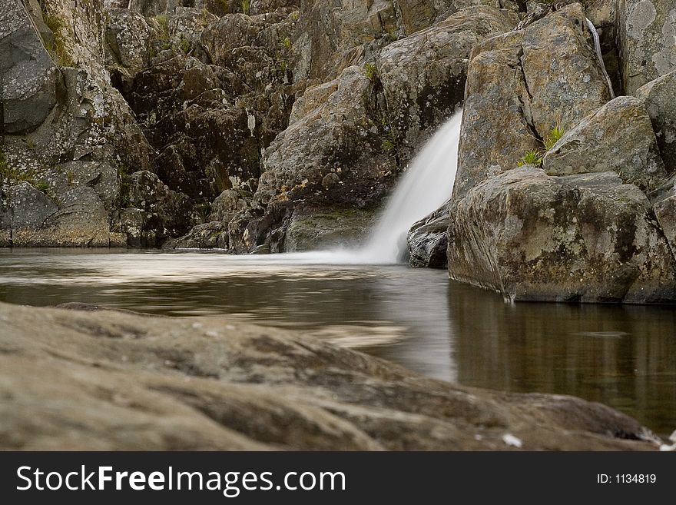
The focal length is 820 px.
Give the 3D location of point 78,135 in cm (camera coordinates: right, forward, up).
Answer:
(-1150, 3650, 518)

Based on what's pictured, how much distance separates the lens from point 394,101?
2436cm

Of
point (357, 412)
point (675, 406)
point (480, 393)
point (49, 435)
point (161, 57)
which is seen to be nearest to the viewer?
point (49, 435)

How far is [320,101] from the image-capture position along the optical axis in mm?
28344

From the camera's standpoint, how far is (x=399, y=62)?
24.1 m

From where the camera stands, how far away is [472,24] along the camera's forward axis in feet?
79.4

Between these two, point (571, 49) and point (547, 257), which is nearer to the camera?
point (547, 257)

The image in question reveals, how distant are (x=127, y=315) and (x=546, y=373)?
2.59 meters

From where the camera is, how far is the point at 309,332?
267 inches

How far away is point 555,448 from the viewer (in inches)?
103

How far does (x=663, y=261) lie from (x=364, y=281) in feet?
15.9

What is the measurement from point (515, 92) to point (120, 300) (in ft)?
29.9

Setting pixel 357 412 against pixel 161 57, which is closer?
pixel 357 412

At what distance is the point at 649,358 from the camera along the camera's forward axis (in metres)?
5.48

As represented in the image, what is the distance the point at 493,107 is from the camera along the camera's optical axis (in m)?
15.4

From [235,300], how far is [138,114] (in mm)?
33074

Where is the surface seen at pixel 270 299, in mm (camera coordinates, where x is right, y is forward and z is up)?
(-799, 9781, -557)

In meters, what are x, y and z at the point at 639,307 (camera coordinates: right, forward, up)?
(3.08, 8.39, -0.56)

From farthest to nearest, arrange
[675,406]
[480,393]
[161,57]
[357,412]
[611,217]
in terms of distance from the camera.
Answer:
[161,57], [611,217], [675,406], [480,393], [357,412]

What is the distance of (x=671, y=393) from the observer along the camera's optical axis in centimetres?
433

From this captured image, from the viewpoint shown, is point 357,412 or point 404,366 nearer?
point 357,412

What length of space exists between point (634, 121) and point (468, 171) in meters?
5.25

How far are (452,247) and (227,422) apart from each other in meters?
10.5
